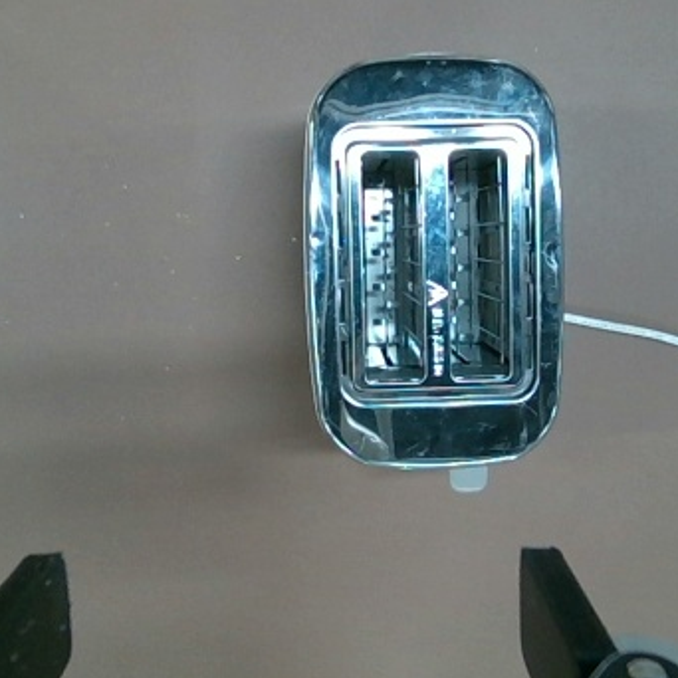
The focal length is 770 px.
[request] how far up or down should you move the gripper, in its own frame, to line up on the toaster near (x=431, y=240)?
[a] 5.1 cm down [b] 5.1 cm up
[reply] [b]
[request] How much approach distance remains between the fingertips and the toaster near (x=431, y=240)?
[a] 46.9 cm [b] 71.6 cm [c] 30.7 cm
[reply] [c]
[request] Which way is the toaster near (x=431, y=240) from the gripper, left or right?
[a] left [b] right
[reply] [b]
